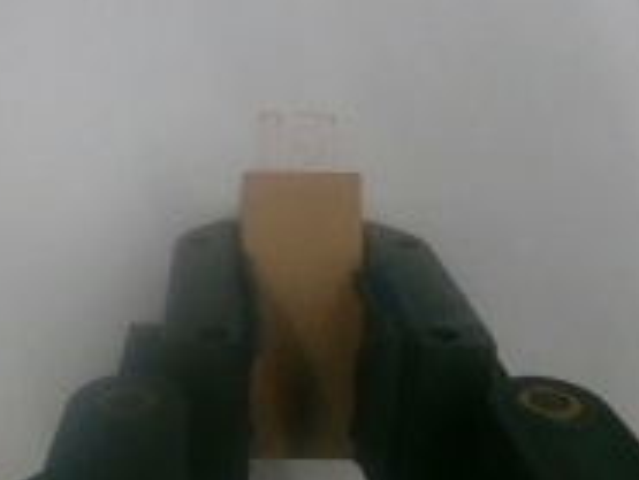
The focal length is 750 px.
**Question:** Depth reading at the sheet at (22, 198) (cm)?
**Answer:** About 11.1 centimetres.

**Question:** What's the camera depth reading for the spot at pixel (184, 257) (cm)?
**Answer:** Approximately 8.9 centimetres.

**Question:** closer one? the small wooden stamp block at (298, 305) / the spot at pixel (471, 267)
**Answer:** It looks like the small wooden stamp block at (298, 305) is nearer.

